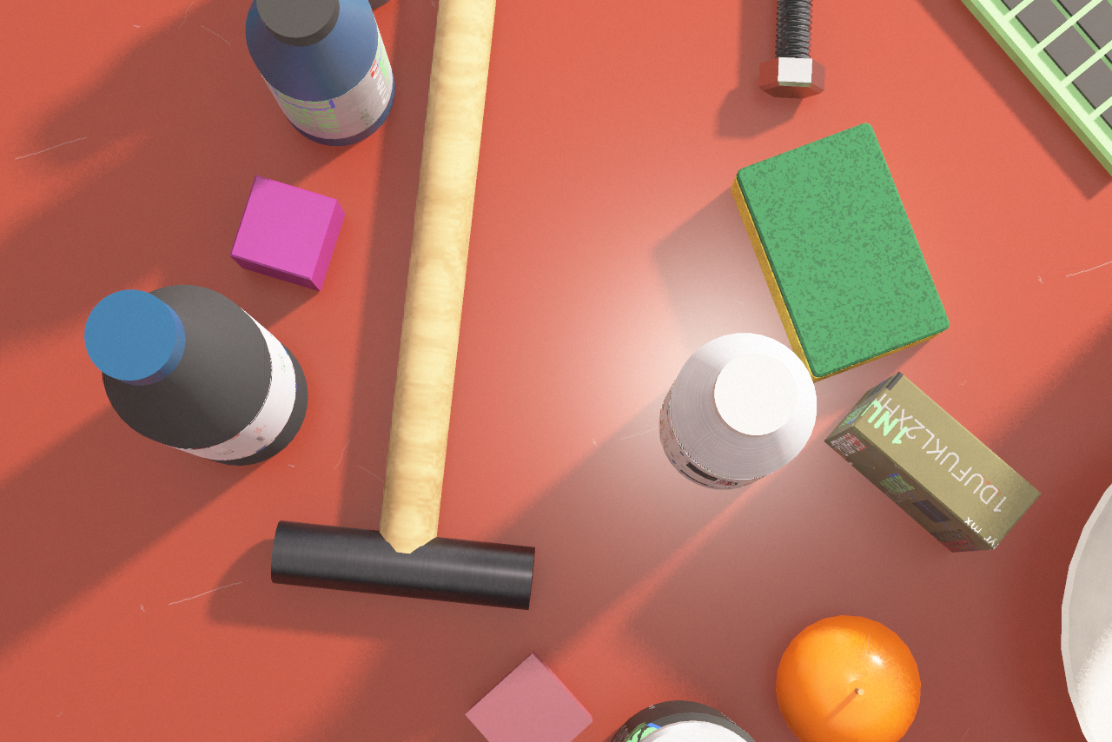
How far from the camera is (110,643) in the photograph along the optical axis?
0.894 meters

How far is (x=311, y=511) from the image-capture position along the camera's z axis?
2.952 ft

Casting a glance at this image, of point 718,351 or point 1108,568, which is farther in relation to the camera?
point 1108,568

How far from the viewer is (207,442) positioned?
0.771m

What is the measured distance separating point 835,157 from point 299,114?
22.7 cm

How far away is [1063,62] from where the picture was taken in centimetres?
90.2

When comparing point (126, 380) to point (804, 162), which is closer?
point (126, 380)

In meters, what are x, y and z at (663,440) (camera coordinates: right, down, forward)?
(0.046, 0.030, 0.883)

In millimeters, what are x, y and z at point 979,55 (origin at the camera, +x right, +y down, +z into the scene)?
(188, -141, 919)

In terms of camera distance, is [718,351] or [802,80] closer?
[718,351]

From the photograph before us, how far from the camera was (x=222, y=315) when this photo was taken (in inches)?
29.60

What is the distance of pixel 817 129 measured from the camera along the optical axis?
36.07 inches

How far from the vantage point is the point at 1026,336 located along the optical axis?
35.69 inches

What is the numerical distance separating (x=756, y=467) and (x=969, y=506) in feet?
0.298

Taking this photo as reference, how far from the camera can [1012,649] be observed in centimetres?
89.3

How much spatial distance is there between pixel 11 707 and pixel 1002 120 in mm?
504

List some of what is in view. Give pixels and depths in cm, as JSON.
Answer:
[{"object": "bottle", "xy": [197, 373], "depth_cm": 72.2}, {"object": "cube", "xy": [529, 707], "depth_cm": 85.4}]

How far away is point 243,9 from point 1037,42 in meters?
0.351
